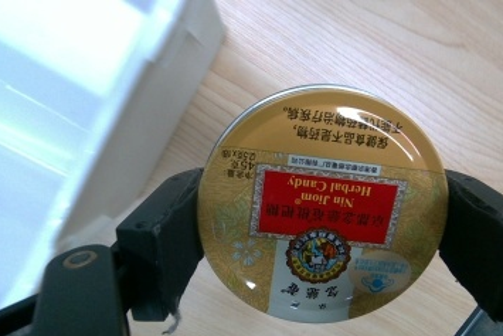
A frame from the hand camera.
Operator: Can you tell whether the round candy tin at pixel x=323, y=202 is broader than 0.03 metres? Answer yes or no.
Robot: yes
